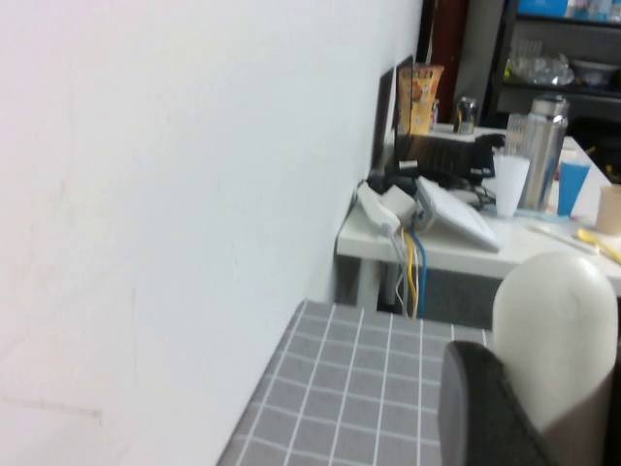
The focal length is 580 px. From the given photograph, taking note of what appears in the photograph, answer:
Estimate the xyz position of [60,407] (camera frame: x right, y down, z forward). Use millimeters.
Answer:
(-116, 78, 278)

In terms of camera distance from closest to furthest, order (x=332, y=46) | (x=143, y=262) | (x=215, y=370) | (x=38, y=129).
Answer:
1. (x=38, y=129)
2. (x=143, y=262)
3. (x=215, y=370)
4. (x=332, y=46)

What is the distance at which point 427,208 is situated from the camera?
3.306 feet

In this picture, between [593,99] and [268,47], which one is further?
[593,99]

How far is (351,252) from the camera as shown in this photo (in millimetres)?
1000

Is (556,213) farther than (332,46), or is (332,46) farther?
(556,213)

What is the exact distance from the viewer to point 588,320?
0.309ft

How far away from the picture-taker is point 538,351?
95mm

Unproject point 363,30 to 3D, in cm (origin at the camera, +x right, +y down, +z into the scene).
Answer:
(8.8, -33.2, 92.7)

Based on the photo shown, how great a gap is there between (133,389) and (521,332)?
0.297 m

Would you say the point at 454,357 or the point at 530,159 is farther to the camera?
the point at 530,159

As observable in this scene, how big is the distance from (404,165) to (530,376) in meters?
1.128

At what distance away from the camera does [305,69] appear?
624mm

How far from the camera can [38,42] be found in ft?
0.737

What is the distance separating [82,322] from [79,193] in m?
0.064

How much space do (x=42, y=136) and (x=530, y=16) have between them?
2.276 m

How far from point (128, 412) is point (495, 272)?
2.385 ft

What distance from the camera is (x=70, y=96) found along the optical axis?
9.78 inches

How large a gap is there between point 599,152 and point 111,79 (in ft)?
7.529

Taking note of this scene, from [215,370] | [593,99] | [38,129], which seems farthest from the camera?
[593,99]

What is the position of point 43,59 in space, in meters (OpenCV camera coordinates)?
(-0.102, -0.071, 0.229)

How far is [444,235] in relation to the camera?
1.023 meters

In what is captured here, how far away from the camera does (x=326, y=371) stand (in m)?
0.715
